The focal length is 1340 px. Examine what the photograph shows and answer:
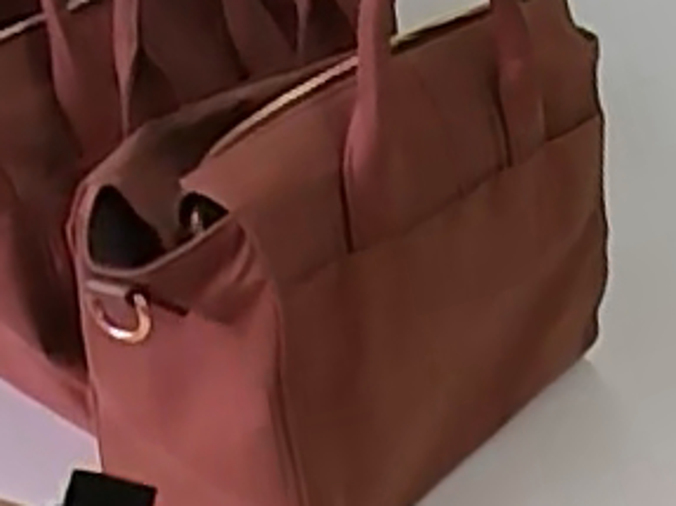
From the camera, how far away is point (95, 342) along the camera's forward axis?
587mm

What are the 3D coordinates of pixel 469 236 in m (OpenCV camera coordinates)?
(0.057, -0.007, 0.578)

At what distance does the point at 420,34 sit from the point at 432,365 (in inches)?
5.71

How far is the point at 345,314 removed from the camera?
52.1cm

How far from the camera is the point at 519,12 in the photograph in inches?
24.31

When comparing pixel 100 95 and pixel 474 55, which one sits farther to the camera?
pixel 100 95

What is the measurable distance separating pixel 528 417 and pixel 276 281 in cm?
26.2

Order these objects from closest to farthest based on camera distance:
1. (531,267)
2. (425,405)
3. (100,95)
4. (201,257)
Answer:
(201,257) → (425,405) → (531,267) → (100,95)

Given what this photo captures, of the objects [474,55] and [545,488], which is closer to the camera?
[474,55]

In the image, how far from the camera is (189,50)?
2.386 feet

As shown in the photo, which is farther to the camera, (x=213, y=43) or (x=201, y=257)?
(x=213, y=43)

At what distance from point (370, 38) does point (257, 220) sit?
0.301 feet

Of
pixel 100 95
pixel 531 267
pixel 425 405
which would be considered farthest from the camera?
pixel 100 95

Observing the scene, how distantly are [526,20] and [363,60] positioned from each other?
112mm

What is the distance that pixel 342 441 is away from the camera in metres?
0.537

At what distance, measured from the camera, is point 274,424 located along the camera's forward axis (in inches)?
20.67

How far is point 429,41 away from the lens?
589 millimetres

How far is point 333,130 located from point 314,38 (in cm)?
16.4

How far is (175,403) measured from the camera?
564 millimetres

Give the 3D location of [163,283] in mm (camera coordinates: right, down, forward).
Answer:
(-64, 11, 501)

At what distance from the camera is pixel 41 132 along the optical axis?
0.613 m

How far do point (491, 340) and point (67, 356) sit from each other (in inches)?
7.46

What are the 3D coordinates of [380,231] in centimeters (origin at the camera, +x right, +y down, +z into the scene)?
(1.6, -0.8, 52.2)
